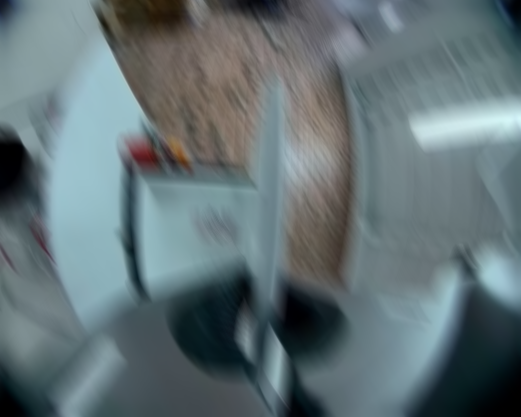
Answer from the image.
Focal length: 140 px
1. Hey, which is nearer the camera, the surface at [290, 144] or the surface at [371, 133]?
It's the surface at [290, 144].
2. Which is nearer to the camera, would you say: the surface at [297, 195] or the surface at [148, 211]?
The surface at [148, 211], it seems.
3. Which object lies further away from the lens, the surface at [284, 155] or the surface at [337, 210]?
Probably the surface at [337, 210].
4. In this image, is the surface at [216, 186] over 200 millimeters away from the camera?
yep
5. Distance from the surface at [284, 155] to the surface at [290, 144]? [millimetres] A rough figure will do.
Roughly 996 millimeters in a straight line.
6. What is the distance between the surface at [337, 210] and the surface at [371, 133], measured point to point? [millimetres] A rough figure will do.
It's about 1416 millimeters.
